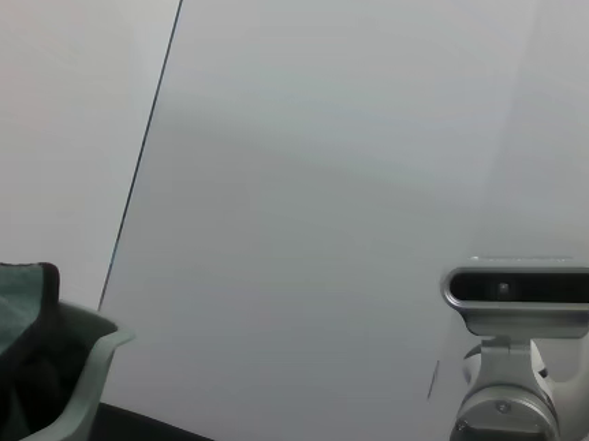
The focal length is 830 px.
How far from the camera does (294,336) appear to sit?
94.7cm

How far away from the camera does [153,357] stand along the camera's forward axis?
37.90 inches

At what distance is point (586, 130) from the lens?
3.059ft

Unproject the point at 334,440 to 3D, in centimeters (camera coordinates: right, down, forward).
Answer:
(4.4, 24.8, 94.2)

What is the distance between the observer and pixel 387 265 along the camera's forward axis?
0.940 metres

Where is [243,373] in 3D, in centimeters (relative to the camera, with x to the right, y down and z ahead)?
(-5.8, 17.6, 95.3)

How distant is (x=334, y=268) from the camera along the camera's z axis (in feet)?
3.094

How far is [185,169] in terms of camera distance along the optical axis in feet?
3.112

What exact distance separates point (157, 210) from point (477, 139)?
1.207ft

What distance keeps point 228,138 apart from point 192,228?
11.2cm

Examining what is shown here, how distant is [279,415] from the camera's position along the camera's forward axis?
3.111 ft

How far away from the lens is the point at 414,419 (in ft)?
3.075

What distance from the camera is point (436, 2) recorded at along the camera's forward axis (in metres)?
0.932

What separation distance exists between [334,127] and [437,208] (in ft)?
0.481

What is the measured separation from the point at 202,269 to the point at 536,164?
38.9 cm

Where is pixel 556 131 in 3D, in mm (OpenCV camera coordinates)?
(286, -97, 932)

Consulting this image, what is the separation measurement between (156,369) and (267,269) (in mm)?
176
